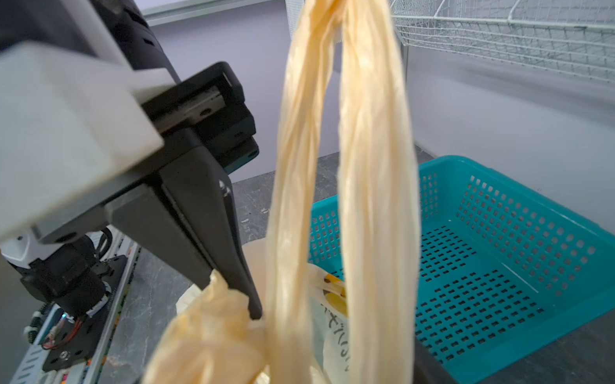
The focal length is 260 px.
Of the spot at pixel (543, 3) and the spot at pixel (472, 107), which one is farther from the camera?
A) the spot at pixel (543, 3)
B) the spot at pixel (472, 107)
B
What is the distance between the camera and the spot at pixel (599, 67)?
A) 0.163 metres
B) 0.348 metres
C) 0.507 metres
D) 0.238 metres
D
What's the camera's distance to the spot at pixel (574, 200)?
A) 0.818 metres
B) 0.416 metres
B
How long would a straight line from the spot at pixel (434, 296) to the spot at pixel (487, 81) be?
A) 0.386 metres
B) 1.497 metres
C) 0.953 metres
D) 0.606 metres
A
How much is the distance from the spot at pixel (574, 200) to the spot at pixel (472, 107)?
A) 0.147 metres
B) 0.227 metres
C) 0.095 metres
B
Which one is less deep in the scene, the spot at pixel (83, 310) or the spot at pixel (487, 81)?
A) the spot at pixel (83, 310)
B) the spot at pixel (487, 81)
A
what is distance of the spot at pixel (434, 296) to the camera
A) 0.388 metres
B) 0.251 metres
A
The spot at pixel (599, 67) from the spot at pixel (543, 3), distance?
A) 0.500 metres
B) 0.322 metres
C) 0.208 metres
C
